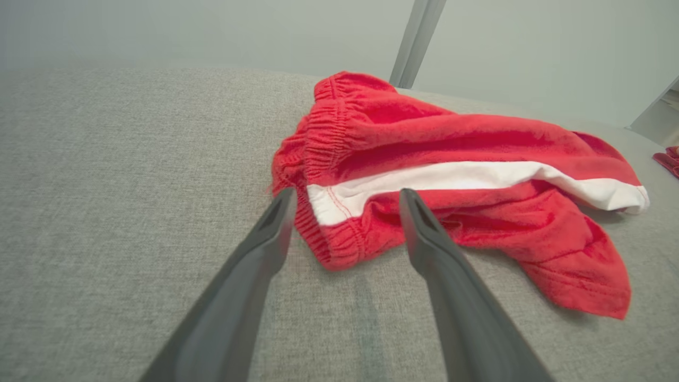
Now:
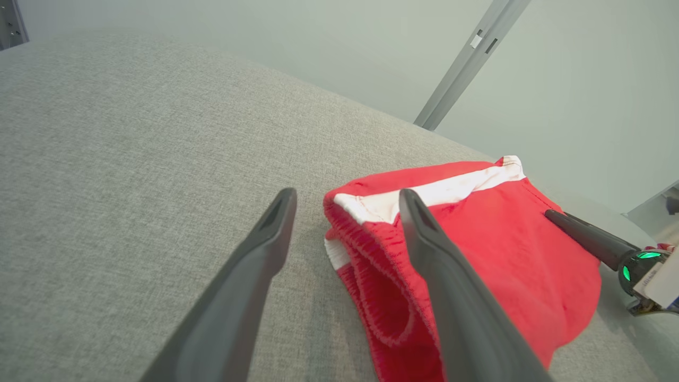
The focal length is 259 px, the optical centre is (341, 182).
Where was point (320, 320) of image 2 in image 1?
[274, 329]
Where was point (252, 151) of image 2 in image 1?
[180, 154]
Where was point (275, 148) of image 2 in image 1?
[208, 145]
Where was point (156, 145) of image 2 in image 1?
[67, 174]
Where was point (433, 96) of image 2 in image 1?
[400, 53]
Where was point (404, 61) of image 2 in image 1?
[360, 23]
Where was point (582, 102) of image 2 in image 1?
[558, 20]
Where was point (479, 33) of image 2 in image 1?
out of view
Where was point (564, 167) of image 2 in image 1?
[555, 94]
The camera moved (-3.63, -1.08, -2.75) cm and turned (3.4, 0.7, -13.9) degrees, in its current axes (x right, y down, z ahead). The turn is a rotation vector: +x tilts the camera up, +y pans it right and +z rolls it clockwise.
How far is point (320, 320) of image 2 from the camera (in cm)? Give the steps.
In image 1: (274, 329)
Lens distortion: small
With the camera's turn undone = (274, 329) rotated by (-3.4, -0.7, 13.9) degrees = (232, 329)
Disparity in x = 232 - 320 = -88 px
Pixels from centre = 232 - 341 = -109 px
Depth = (focal length · move right - pixels from centre · move ahead) / disparity = (259 · (-3.63) - (-109) · (-2.75)) / (-88) = (-940.17 - 299.75) / (-88) = -1239.92 / (-88) = 14.1 cm
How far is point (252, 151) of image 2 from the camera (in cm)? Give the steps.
In image 1: (180, 154)
Lens distortion: small
With the camera's turn undone = (180, 154) rotated by (-3.4, -0.7, 13.9) degrees = (187, 131)
Disparity in x = 187 - 252 = -65 px
Pixels from centre = 187 - 341 = -154 px
Depth = (focal length · move right - pixels from centre · move ahead) / disparity = (259 · (-3.63) - (-154) · (-2.75)) / (-65) = (-940.17 - 423.5) / (-65) = -1363.67 / (-65) = 21.0 cm
